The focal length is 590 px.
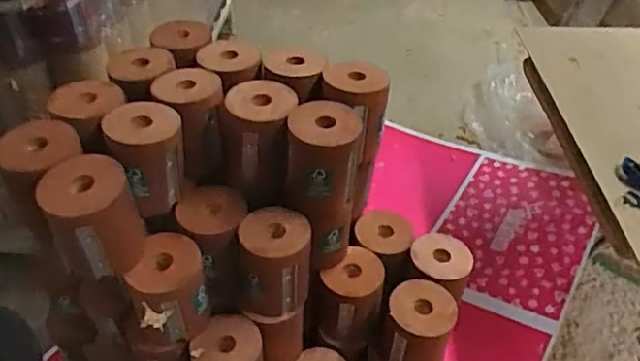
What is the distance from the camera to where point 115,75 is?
69.3 centimetres

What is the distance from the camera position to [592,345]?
3.190ft

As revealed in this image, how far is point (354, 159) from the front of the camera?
2.035 ft

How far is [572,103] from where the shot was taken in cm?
93.5

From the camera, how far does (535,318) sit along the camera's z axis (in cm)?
100.8

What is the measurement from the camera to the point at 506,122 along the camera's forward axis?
1.38 m

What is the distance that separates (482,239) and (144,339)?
28.56 inches

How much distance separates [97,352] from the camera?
74.9 centimetres

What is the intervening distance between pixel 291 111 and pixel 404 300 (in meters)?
0.26

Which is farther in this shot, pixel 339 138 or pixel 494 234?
pixel 494 234

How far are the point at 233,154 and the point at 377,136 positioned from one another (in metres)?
0.17

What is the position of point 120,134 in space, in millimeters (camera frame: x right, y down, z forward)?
(-203, -47, 602)

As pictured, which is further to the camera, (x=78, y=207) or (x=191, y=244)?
(x=191, y=244)

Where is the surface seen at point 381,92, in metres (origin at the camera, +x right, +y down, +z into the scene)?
(0.069, -0.099, 0.663)

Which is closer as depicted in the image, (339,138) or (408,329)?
(339,138)

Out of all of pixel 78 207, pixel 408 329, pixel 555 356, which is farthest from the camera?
pixel 555 356

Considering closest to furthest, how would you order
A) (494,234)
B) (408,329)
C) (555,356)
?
1. (408,329)
2. (555,356)
3. (494,234)

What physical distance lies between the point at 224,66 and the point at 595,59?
64.7 centimetres

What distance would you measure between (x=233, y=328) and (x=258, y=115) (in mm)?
240

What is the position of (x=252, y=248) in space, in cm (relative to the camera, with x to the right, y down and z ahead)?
(-7.1, 7.2, 62.1)

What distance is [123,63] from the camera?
707 mm

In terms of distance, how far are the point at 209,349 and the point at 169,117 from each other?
9.98 inches

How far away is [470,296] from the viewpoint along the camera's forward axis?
1.04 meters
